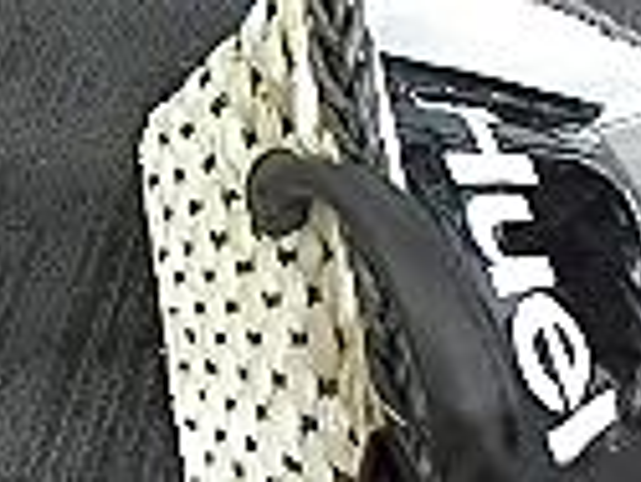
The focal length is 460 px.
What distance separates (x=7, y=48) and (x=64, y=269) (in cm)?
13.0

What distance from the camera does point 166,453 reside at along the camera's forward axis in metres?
0.284

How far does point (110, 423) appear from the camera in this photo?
27.0 centimetres

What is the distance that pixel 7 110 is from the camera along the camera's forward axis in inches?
10.36

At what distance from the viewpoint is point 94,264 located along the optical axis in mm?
276

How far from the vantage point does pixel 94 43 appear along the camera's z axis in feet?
0.959

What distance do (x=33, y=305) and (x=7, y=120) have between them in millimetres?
105

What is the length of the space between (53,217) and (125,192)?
43mm

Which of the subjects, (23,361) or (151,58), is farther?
(151,58)

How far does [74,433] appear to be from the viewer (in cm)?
26.0

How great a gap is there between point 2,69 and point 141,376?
0.195 meters

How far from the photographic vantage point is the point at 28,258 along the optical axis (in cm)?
25.9

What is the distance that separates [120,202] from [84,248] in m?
0.035

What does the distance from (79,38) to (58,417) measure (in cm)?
22.7

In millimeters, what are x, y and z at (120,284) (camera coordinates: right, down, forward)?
(-122, 27, 282)

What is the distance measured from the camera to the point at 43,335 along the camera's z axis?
10.16 inches

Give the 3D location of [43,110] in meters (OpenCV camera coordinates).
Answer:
(-0.162, -0.076, 0.273)

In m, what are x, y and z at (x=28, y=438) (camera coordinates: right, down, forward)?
(-0.159, 0.108, 0.248)

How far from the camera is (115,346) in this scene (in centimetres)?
27.6
